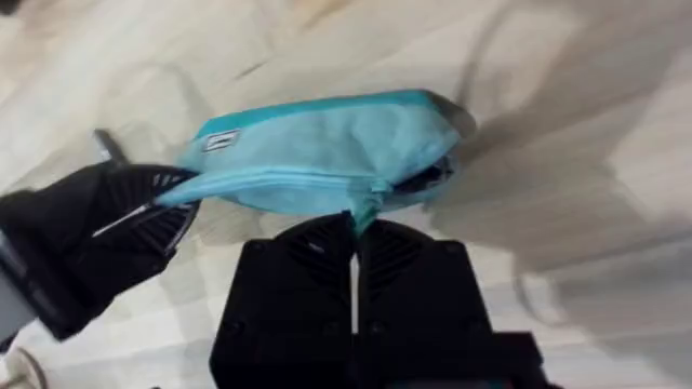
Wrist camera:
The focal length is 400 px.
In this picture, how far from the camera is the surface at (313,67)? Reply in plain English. 31.1 centimeters.
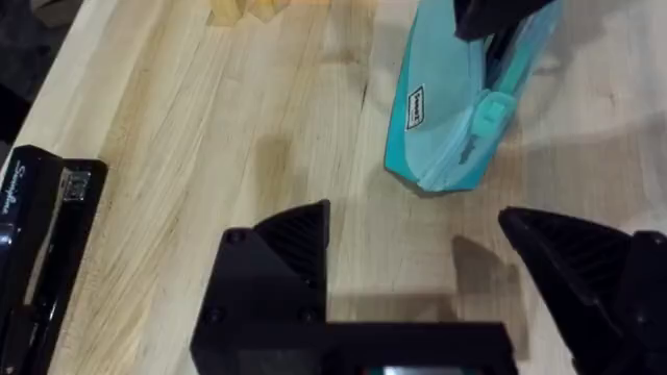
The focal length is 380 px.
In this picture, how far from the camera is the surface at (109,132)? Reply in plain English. 35.1 centimeters.
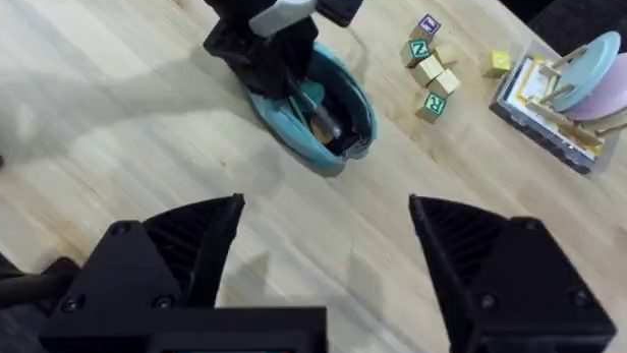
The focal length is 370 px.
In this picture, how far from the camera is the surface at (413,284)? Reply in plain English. 49.9 centimeters.
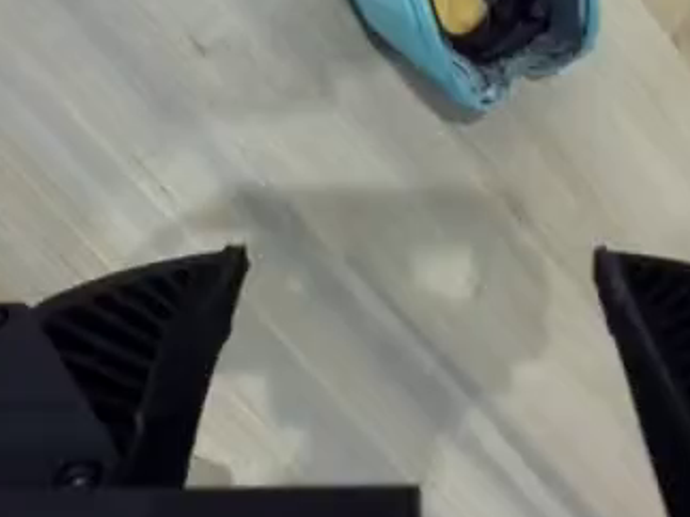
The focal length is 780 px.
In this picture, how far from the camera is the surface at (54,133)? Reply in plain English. 41.0 centimeters.
